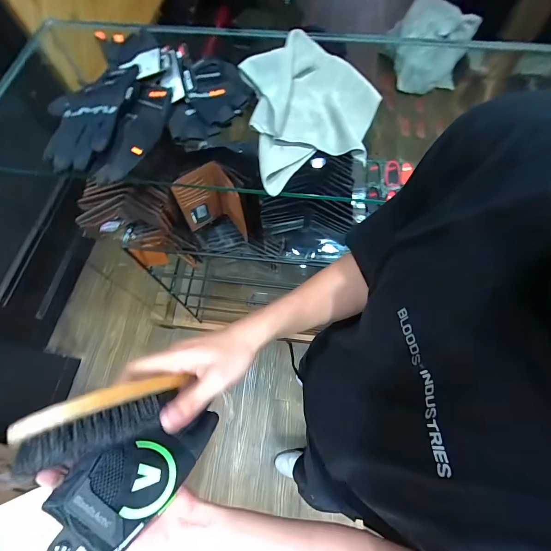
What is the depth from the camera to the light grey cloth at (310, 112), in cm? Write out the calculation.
Edges: (292, 30), (338, 156)
Real size across the view ≈ 22.1 cm
Size in the image = √((338 − 292)² + (156 − 30)²) = 134 px
Focal length ≈ 300 px
Depth = focal length × real size ÷ size in the image = 300 × 22.1 ÷ 134 = 49.5 cm
